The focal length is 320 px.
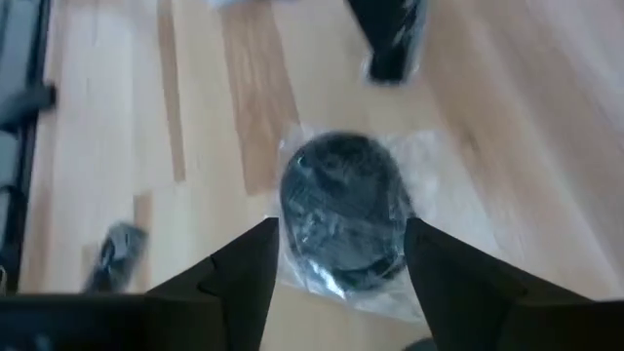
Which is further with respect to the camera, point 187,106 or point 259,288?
point 187,106

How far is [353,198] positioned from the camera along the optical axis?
0.179 meters

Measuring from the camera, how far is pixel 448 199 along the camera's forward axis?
0.581 feet

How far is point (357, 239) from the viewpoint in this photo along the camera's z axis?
171 mm

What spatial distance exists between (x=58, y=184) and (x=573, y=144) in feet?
1.168

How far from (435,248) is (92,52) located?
13.62 inches

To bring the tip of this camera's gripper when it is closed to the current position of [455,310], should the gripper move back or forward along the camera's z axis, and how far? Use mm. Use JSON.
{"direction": "back", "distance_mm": 35}

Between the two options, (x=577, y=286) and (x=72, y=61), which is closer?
(x=577, y=286)

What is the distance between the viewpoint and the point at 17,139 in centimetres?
27.9

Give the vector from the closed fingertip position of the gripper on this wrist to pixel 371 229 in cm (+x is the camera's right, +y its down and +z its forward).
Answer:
(2.2, 1.0, 6.4)

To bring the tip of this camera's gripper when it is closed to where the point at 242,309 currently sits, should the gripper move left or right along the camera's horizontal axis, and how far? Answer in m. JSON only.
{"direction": "left", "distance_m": 0.026}

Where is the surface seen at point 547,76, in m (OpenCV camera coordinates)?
(0.140, -0.059, 0.186)

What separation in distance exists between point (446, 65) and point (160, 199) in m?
0.214

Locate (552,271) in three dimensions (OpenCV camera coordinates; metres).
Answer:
(0.119, 0.047, 0.155)

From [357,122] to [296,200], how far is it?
2.59 inches

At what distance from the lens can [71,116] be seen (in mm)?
273

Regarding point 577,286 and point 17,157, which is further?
point 17,157

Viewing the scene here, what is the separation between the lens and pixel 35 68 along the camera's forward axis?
305mm

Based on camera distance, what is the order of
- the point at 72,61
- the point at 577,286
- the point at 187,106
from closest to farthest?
1. the point at 577,286
2. the point at 187,106
3. the point at 72,61

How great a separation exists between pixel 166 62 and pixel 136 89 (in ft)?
0.111

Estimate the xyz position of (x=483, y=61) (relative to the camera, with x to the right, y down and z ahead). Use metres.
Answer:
(0.108, -0.073, 0.199)

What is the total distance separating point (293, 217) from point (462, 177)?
0.099 metres

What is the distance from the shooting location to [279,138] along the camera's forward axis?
0.216 m

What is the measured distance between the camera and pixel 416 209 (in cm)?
17.9

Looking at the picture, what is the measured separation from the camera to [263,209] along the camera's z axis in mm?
202

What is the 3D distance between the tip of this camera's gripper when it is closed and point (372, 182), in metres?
0.079

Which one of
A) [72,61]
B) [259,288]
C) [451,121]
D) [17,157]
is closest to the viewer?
[259,288]
